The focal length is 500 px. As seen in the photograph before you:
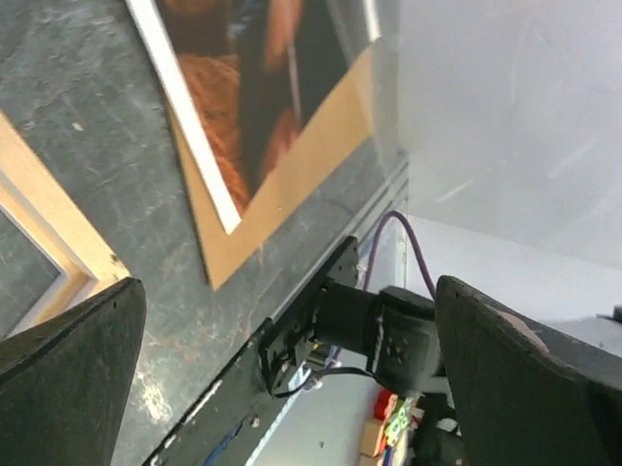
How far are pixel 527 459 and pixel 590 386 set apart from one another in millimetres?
26

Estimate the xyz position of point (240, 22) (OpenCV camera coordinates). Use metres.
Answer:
(-0.047, -0.138, 0.325)

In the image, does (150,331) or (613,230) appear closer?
(150,331)

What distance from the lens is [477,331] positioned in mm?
114

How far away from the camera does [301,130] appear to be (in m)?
0.428

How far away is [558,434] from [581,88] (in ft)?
1.995

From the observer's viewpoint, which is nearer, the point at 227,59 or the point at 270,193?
the point at 227,59

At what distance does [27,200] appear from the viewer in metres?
0.202

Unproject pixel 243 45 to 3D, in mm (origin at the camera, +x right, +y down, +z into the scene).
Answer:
(-46, -126, 333)

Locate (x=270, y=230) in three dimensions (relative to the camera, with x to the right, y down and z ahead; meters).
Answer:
(-0.034, -0.002, 0.411)

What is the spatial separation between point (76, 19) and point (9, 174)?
0.083 metres

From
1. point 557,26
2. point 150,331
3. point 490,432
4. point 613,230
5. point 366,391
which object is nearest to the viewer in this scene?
point 490,432

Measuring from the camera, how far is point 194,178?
1.032 ft

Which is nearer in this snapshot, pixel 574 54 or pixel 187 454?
pixel 187 454

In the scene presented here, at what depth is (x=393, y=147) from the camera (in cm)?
67.3

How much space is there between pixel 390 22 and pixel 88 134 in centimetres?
43.4

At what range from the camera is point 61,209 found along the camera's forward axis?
0.215 m

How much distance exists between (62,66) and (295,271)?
0.297 metres

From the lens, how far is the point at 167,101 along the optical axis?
0.283 meters

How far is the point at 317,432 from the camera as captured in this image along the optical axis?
0.618 m

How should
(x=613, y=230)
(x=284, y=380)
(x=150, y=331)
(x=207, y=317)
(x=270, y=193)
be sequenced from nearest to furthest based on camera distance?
(x=150, y=331)
(x=207, y=317)
(x=270, y=193)
(x=284, y=380)
(x=613, y=230)

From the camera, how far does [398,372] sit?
1.470 feet

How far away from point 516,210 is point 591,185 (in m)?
0.097
